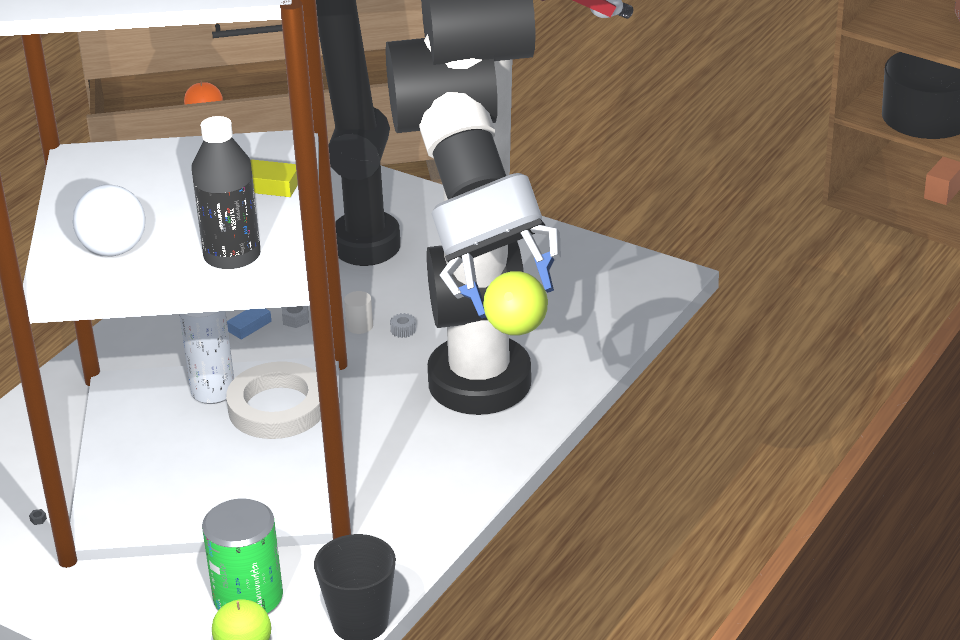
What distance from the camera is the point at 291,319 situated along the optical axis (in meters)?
2.54

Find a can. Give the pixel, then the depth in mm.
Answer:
(207, 355), 2361 mm

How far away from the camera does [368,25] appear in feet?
11.09

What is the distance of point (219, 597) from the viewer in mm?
2123

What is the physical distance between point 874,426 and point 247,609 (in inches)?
26.43

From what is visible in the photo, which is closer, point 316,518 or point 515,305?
point 515,305

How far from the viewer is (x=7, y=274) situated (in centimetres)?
198.0

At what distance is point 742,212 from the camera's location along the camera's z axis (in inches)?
151.19

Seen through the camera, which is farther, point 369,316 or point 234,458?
point 369,316

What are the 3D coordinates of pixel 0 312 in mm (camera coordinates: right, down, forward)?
(-857, -13, 3654)

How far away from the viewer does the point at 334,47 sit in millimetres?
2486

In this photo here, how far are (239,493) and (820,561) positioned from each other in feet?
2.14

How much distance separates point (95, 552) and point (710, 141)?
212.4 cm

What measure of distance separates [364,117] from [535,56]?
185.1cm

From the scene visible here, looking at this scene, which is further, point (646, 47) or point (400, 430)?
point (646, 47)

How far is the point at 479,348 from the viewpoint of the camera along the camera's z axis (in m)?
2.37

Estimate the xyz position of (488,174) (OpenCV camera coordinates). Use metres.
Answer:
(0.008, -0.144, 2.020)

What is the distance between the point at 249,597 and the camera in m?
2.11
